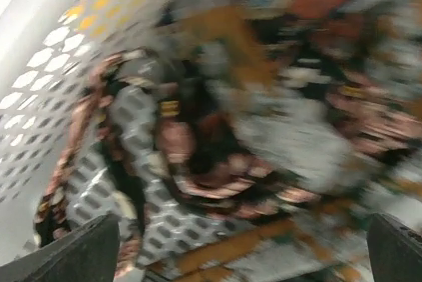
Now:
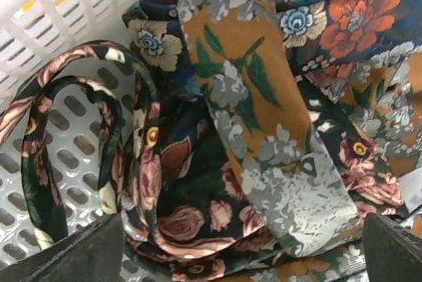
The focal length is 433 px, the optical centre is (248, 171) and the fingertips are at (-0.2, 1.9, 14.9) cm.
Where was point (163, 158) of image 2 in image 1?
[199, 128]
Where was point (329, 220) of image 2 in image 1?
[325, 154]
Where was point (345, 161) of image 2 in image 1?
[336, 104]
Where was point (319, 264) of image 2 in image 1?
[346, 201]
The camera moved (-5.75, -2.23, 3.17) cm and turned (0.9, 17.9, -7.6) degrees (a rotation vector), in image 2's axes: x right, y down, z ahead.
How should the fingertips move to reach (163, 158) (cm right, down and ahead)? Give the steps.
Match in image 1: (199, 128)
Lens distortion: small
Corrected for the turn = (199, 128) rotated by (-0.9, -17.9, 7.6) degrees = (59, 115)
Disparity in x = 59 − 163 = -104 px
Pixels from centre = 59 − 248 = -189 px
Depth = (focal length × move right − pixels from centre × move ahead) ÷ disparity = (433 × (-5.75) − (-189) × 3.17) ÷ (-104) = (-2489.75 − (-599.13)) ÷ (-104) = -1890.62 ÷ (-104) = 18.2 cm
Right of the camera = (x − centre x) × depth ÷ focal length = (163 − 248) × 18.2 ÷ 433 = -3.6 cm
Down from the camera = (y − centre y) × depth ÷ focal length = (158 − 171) × 18.2 ÷ 433 = -0.5 cm
Offset = (right, down, depth) − fingertips = (-3.6, -0.5, 18.2) − (-0.2, 1.9, 14.9) = (-3.4, -2.4, 3.3) cm
Between the fingers? no
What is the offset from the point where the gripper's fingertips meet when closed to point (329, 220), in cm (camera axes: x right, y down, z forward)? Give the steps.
Match in image 1: (325, 154)
Lens distortion: small
Corrected for the turn = (325, 154) rotated by (-0.9, -17.9, 7.6) degrees = (190, 162)
Disparity in x = 190 − 329 = -139 px
Pixels from centre = 190 − 248 = -58 px
Depth = (focal length × move right − pixels from centre × move ahead) ÷ disparity = (433 × (-5.75) − (-58) × 3.17) ÷ (-139) = (-2489.75 − (-183.86)) ÷ (-139) = -2305.89 ÷ (-139) = 16.6 cm
Right of the camera = (x − centre x) × depth ÷ focal length = (329 − 248) × 16.6 ÷ 433 = 3.1 cm
Down from the camera = (y − centre y) × depth ÷ focal length = (220 − 171) × 16.6 ÷ 433 = 1.9 cm
Offset = (right, down, depth) − fingertips = (3.1, 1.9, 16.6) − (-0.2, 1.9, 14.9) = (3.3, 0.0, 1.7) cm
Between the fingers? maybe
